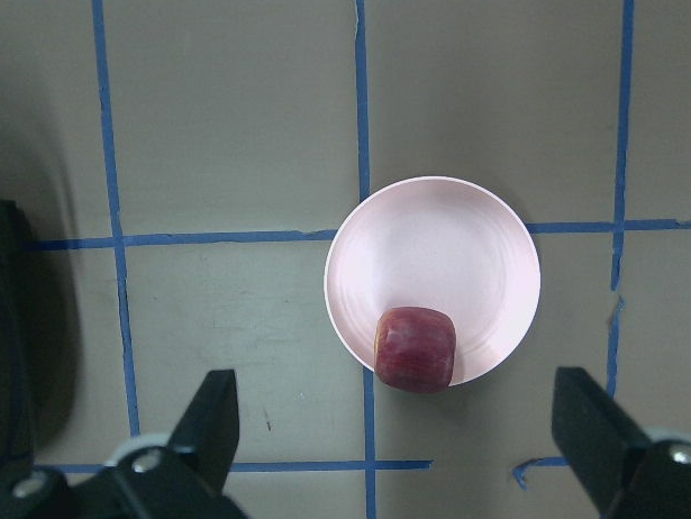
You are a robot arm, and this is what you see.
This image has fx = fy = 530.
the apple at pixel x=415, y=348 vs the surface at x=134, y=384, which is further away surface at x=134, y=384
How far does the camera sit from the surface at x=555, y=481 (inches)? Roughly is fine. 21
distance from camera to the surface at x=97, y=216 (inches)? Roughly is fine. 20
